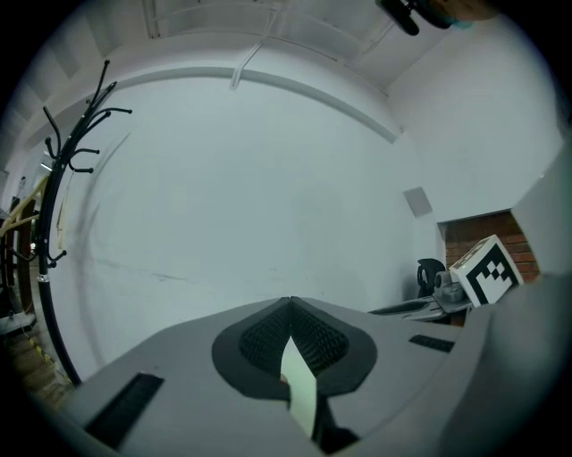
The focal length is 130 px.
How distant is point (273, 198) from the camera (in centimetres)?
49.6

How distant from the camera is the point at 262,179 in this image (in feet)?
1.614

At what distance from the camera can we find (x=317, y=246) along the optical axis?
52.3 cm

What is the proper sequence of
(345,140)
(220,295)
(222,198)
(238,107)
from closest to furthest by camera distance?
(220,295)
(222,198)
(238,107)
(345,140)

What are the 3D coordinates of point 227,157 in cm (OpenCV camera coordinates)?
(-23.3, -27.7, 46.2)

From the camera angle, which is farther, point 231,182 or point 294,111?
point 294,111

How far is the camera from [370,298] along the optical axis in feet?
1.891

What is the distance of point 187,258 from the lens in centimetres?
37.7

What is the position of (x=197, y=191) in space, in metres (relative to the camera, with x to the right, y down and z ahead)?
(-0.318, -0.132, 0.414)

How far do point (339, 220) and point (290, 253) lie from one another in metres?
0.264

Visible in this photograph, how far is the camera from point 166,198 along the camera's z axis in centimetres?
37.7

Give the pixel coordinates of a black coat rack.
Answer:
(71, 151)

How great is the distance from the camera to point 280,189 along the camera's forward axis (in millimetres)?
509

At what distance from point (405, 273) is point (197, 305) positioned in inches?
43.70

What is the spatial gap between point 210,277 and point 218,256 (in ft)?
0.240

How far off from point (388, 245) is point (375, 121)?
90.8 centimetres

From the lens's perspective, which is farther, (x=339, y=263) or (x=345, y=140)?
(x=345, y=140)

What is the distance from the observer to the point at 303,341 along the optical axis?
0.083 metres
